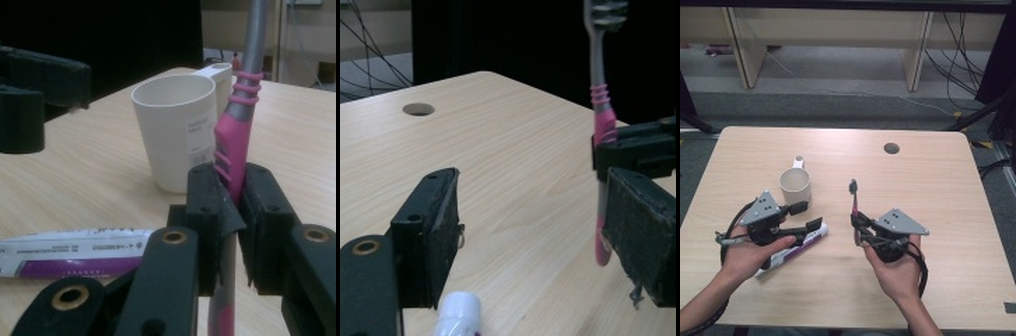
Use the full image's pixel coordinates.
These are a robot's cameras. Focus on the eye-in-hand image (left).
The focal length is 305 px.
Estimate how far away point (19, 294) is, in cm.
21.9
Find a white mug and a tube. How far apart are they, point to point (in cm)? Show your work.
White mug: at (175, 132), depth ~ 25.2 cm
Tube: at (45, 255), depth ~ 21.6 cm
Offset across the image ~ 12.9 cm
Depth offset = 25.2 - 21.6 = 3.6 cm
Distance = sqrt(offset across the image**2 + depth offset**2) = sqrt(12.9**2 + 3.6**2) = 13.4 cm
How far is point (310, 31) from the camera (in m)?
1.558
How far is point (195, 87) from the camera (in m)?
0.293
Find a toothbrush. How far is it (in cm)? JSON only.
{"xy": [237, 132], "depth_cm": 7.5}
